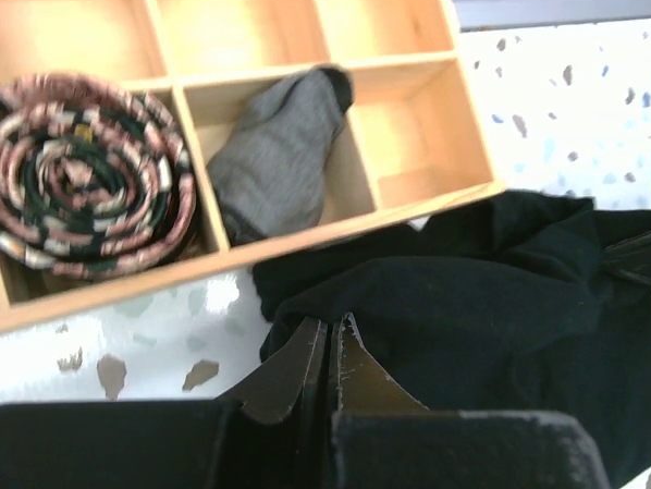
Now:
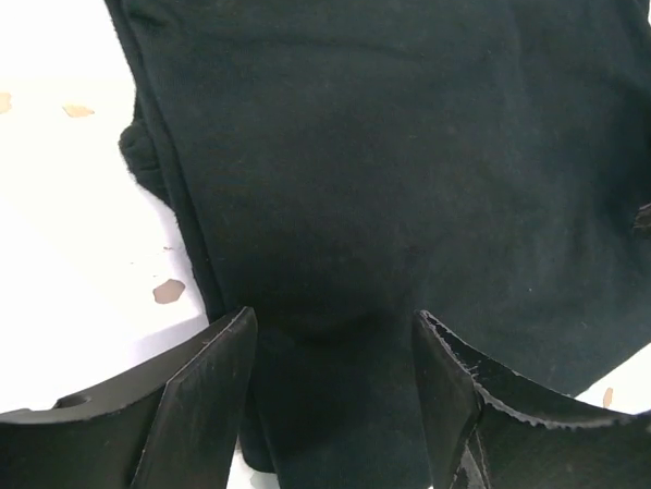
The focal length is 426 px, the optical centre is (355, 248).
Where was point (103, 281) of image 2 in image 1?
out of view
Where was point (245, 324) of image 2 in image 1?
on the gripper
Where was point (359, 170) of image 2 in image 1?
out of view
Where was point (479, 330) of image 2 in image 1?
out of view
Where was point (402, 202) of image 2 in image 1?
out of view
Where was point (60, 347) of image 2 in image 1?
out of view
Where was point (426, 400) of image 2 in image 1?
on the gripper
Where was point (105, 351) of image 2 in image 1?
out of view
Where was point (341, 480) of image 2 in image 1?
out of view
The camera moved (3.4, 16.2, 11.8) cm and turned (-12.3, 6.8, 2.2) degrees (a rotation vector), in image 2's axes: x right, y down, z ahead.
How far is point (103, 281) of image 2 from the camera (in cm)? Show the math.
Match in image 1: out of view, so can't triangulate
Depth by eye ≈ 13.4 cm
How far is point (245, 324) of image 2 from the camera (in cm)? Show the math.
Match in image 1: it moves with the camera, so can't triangulate
Depth by eye ≈ 13.2 cm
